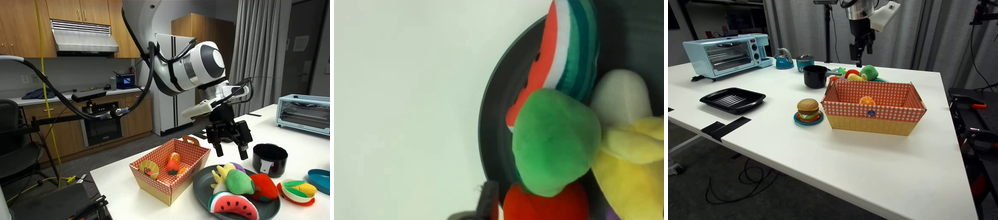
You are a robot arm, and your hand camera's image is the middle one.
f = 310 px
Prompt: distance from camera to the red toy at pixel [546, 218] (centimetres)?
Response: Roughly 26.9 centimetres.

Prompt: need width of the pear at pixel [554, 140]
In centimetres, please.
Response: It measures about 5.7 centimetres.

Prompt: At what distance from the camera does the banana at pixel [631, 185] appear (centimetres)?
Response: It's roughly 21.5 centimetres from the lens.

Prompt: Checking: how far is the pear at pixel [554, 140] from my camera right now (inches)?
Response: 7.6 inches, roughly.

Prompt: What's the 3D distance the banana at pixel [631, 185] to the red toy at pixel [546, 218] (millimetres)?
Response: My estimate is 84 millimetres.

